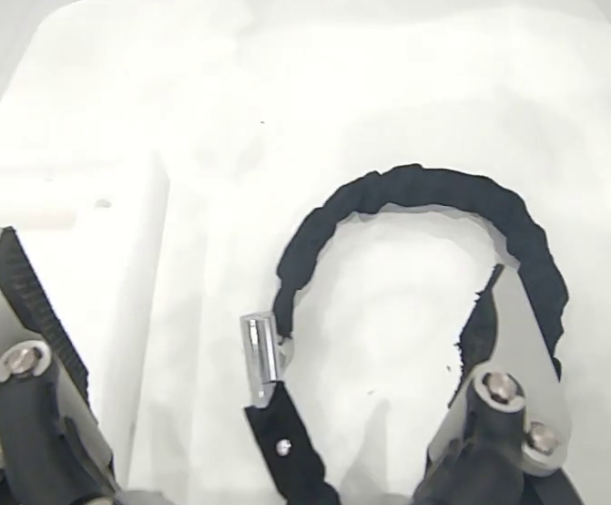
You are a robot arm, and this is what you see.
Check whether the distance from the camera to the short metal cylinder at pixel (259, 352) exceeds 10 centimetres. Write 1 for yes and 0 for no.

1

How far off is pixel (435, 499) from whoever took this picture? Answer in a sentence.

As far as I can tell, pixel (435, 499) is 7.1 centimetres from the camera.

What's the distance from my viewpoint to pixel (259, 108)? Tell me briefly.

Along the camera's viewing axis, pixel (259, 108) is 37.9 centimetres out.

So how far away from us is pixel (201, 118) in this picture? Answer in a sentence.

From the viewpoint of this photo, pixel (201, 118) is 37.5 centimetres away.

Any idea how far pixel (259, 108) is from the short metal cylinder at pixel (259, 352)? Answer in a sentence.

Measured in 3D, the distance from pixel (259, 108) to the short metal cylinder at pixel (259, 352) is 23.2 centimetres.

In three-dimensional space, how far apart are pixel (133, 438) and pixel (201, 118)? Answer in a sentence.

The segment joining pixel (133, 438) and pixel (201, 118) has a length of 26.3 centimetres.

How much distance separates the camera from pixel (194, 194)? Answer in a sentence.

From where the picture was taken, pixel (194, 194) is about 33.0 centimetres away.

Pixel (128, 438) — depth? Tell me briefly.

From the lens, pixel (128, 438) is about 23.2 centimetres away.

